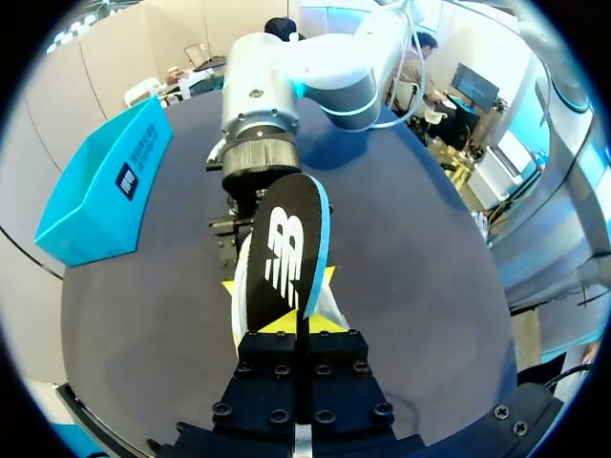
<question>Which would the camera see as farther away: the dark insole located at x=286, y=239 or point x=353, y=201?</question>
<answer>point x=353, y=201</answer>
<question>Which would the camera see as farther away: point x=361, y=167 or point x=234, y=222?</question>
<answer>point x=361, y=167</answer>
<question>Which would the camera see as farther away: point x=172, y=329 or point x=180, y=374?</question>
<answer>point x=172, y=329</answer>
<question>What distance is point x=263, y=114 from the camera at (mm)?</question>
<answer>about 184 mm</answer>
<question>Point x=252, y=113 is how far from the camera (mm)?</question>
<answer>about 179 mm</answer>
